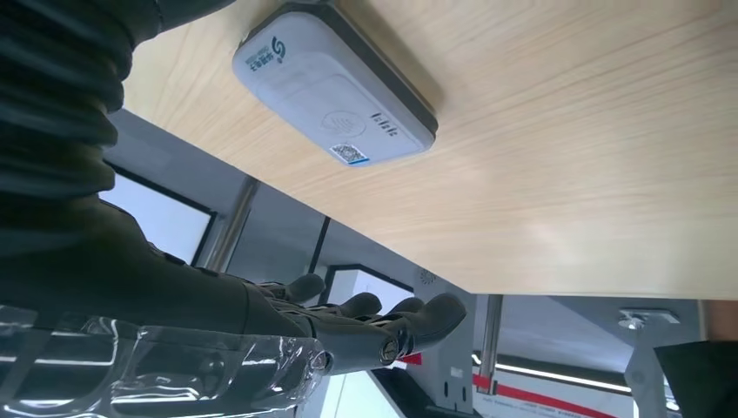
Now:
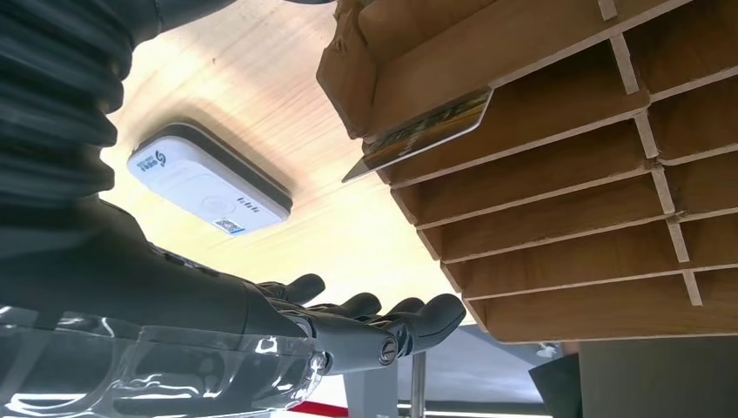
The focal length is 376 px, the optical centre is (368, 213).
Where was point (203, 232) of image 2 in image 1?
[309, 162]
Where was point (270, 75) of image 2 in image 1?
out of view
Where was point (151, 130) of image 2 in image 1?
[265, 11]
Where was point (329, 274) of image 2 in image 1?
[448, 224]
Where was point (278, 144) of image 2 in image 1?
[441, 31]
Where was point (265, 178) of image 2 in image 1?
[410, 87]
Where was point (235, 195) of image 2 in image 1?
[370, 109]
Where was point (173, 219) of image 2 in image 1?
[277, 145]
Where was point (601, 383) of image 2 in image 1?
out of view
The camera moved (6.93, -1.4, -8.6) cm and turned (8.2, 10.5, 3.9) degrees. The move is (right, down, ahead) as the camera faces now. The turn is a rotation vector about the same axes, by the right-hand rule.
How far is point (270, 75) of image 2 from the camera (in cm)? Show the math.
Match in image 1: out of view, so can't triangulate
Depth ≈ 25.1 cm
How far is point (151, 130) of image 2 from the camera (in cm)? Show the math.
Match in image 1: (265, 11)
Lens distortion: small
Corrected for the turn = (265, 11) rotated by (-8.2, -10.5, -3.9) degrees = (183, 74)
Parallax in y = 74 - 130 = -56 px
Pixels from centre = 74 - 213 = -139 px
Depth = (focal length × move down - pixels from centre × move ahead) / parallax = (376 × (-1.4) - (-139) × (-8.6)) / (-56) = (-526.4 - 1195.4) / (-56) = -1721.8 / (-56) = 30.7 cm
